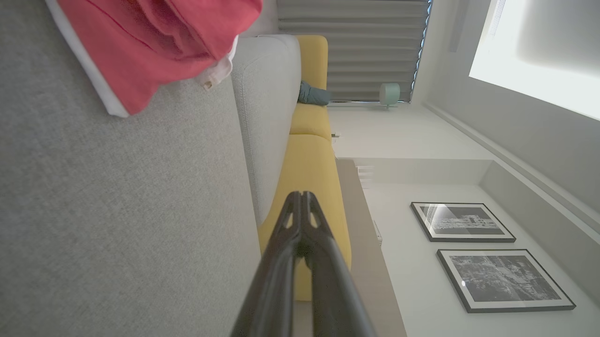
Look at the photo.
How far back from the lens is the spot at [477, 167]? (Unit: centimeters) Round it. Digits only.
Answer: 213
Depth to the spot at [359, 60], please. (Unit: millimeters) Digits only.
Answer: 3465
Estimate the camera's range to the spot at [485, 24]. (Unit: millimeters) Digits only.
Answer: 2366
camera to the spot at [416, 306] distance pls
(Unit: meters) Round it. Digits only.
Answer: 1.21
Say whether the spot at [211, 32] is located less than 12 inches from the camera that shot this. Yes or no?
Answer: yes
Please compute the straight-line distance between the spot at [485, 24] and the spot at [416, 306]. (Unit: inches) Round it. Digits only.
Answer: 117
